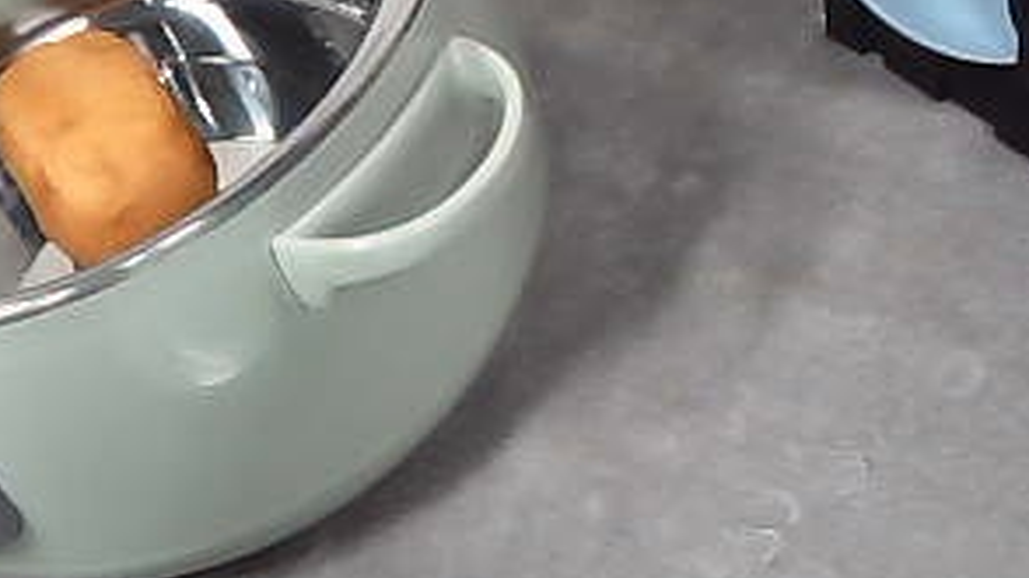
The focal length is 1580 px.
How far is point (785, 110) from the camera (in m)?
0.50
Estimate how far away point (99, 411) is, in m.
0.38
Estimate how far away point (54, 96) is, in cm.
44.9
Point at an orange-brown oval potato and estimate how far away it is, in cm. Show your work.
Location: (103, 155)
Opposite edges: (20, 182), (170, 99)
Size in the image = sqrt((170 - 20)^2 + (182 - 99)^2) = 171 px
True size ≈ 4.8 cm
Distance = focal length * true size / size in the image = 1580 * 4.8 / 171 = 44.4 cm
